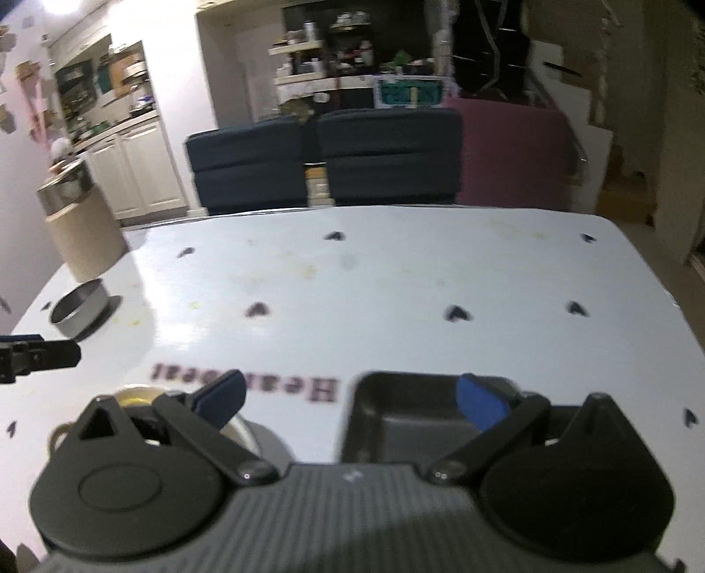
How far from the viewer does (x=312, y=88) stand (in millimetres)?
1664

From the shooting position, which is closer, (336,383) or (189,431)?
(189,431)

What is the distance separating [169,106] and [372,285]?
2150 millimetres

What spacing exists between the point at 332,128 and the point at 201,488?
85.8 cm

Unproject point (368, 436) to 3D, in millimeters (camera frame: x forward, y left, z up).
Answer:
(249, -12, -110)

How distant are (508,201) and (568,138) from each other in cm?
64.8

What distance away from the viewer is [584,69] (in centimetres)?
121.1

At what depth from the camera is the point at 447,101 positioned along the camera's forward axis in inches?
58.66

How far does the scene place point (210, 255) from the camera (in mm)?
484

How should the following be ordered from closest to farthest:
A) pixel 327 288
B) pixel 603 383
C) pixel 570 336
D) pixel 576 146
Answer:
1. pixel 603 383
2. pixel 570 336
3. pixel 327 288
4. pixel 576 146

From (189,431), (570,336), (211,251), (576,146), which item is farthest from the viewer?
(576,146)

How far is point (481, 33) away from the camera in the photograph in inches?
47.08

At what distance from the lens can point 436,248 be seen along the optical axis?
0.443m

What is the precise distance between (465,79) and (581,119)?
0.813 m

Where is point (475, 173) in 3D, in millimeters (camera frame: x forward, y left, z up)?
(1581, -649, 681)

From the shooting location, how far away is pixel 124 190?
2102 millimetres

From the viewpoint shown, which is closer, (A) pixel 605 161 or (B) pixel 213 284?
(B) pixel 213 284

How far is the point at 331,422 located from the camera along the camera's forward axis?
272 millimetres

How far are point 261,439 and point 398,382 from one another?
0.430ft

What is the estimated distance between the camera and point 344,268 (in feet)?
1.398

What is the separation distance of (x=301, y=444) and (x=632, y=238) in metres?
2.532

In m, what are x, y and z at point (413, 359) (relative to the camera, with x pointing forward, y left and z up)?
(0.314, -0.058, -0.058)

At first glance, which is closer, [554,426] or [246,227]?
[554,426]
